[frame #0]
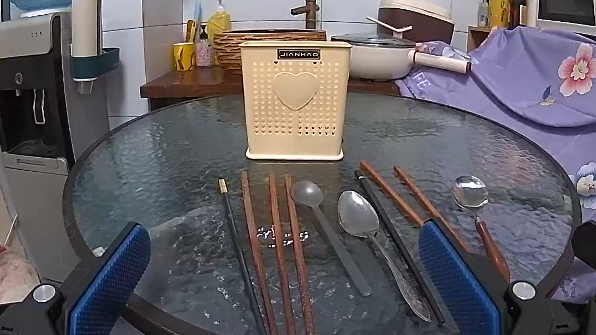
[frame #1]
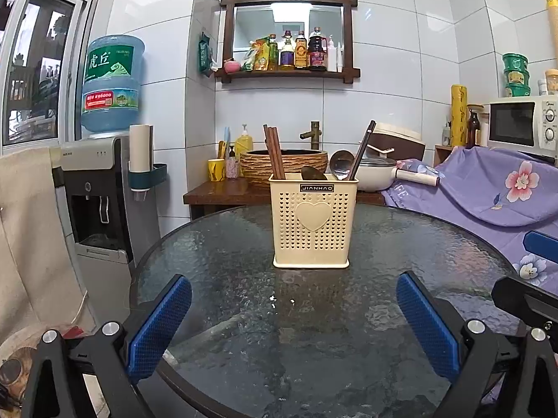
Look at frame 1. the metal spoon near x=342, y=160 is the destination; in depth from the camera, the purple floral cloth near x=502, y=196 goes closer
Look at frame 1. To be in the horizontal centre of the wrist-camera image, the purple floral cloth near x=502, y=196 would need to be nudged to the left.
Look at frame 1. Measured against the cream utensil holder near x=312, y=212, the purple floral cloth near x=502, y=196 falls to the right in the image.
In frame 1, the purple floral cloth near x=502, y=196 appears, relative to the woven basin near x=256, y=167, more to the right.
